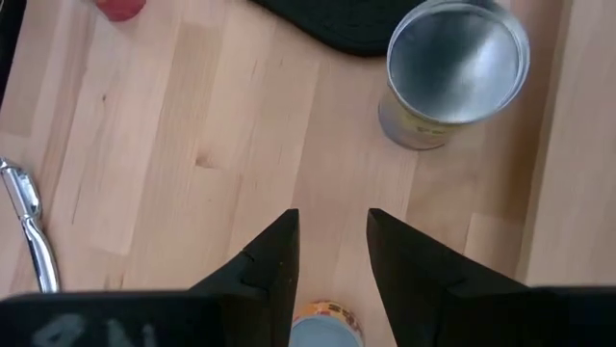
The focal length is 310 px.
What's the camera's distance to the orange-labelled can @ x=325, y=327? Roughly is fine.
22 centimetres.
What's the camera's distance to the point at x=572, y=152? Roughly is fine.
19 centimetres.
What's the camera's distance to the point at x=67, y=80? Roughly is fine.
31 centimetres.
